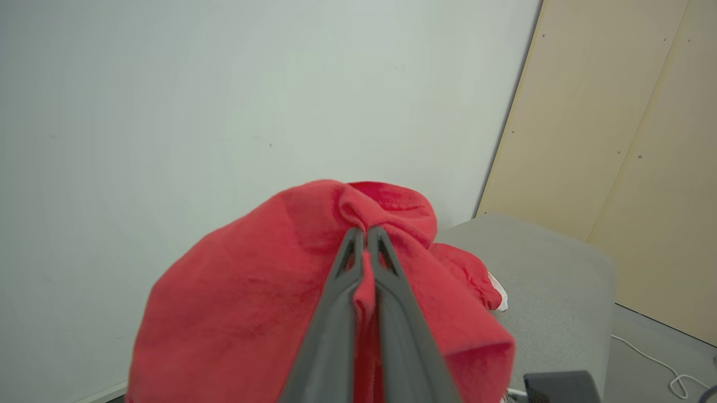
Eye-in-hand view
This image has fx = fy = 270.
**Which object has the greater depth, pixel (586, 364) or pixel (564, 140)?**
pixel (564, 140)

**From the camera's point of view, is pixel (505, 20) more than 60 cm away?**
yes

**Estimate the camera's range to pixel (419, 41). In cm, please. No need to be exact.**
85 cm

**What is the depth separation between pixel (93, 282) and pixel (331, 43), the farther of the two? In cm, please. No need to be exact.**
17 cm

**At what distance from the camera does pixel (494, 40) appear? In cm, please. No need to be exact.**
115 cm

